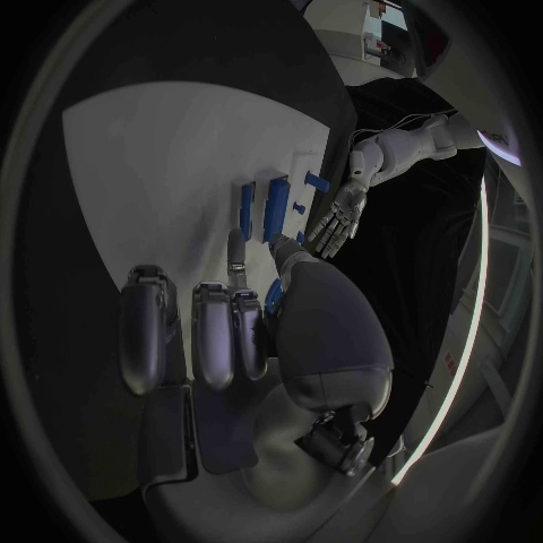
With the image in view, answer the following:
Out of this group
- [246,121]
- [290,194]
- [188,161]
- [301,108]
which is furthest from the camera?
[290,194]

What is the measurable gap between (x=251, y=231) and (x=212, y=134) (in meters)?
0.094

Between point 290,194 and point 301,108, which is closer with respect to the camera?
point 301,108

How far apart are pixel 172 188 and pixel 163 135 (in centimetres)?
2.9

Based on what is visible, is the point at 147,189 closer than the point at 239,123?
Yes

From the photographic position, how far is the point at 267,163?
0.519ft

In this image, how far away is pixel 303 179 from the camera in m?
0.247

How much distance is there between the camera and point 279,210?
0.548ft

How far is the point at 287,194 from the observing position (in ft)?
0.535

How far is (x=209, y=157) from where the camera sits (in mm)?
100

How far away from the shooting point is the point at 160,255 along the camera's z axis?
0.317ft

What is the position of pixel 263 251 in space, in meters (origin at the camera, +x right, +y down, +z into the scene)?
(-0.007, -0.025, 0.248)

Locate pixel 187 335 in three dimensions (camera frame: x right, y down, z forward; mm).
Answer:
(-92, 59, 156)

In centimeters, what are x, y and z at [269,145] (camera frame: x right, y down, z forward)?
(0.3, -11.2, 14.8)

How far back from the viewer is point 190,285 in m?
0.138

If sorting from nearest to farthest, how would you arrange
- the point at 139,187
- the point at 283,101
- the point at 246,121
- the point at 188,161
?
the point at 139,187
the point at 188,161
the point at 246,121
the point at 283,101

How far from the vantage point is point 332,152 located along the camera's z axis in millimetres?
354

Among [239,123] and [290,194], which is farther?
[290,194]

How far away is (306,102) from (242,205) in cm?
16.5

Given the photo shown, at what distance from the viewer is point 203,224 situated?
12.2 centimetres

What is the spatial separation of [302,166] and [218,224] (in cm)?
16.8
